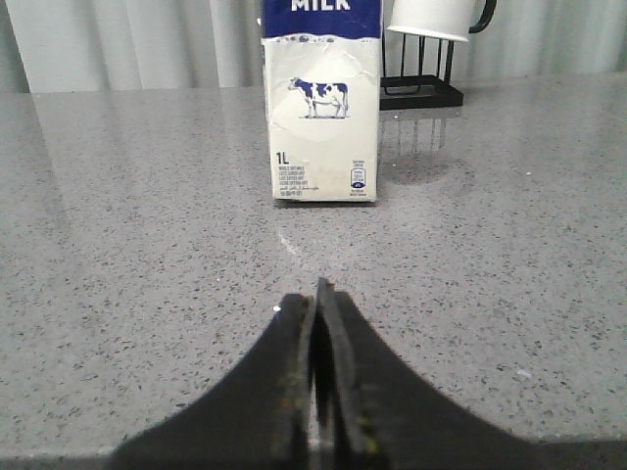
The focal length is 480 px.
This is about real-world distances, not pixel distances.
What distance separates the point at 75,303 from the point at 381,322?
159mm

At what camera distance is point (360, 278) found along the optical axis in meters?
0.26

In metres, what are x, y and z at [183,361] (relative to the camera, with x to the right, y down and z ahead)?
(-0.057, 0.065, 0.212)

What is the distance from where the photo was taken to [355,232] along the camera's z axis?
1.021 feet

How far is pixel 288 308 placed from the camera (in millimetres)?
107

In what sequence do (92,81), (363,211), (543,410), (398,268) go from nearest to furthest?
(543,410)
(398,268)
(363,211)
(92,81)

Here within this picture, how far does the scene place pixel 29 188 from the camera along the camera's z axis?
400 mm

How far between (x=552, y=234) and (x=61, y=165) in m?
0.41

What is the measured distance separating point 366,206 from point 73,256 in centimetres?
19.5

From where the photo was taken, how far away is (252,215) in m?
0.34

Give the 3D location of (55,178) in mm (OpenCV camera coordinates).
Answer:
(-223, -30, 417)

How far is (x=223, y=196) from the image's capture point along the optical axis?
372 millimetres

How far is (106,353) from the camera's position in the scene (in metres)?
0.22

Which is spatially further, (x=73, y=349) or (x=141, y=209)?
(x=141, y=209)

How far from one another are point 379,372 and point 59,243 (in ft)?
0.96

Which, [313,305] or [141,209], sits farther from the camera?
[141,209]

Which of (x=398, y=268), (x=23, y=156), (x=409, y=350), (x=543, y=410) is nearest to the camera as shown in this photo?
(x=543, y=410)

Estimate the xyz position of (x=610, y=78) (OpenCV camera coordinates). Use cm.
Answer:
(43.2, -19.6, 70.6)

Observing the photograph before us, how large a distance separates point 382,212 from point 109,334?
0.19 metres

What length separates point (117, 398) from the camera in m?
0.20

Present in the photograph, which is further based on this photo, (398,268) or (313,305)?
(398,268)

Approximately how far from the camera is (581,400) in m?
0.18

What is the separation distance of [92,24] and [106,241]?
0.53m
